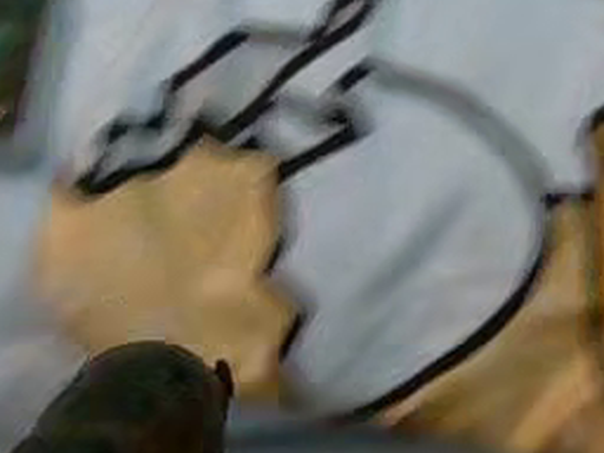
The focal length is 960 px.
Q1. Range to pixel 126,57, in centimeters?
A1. 35.4 cm

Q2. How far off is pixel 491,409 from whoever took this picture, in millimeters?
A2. 311 mm

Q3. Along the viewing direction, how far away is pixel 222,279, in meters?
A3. 0.314 m

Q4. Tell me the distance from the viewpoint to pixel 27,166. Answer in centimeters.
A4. 35.7 cm

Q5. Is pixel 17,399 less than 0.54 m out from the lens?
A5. yes

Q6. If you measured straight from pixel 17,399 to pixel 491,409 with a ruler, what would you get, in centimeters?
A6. 16.3 cm

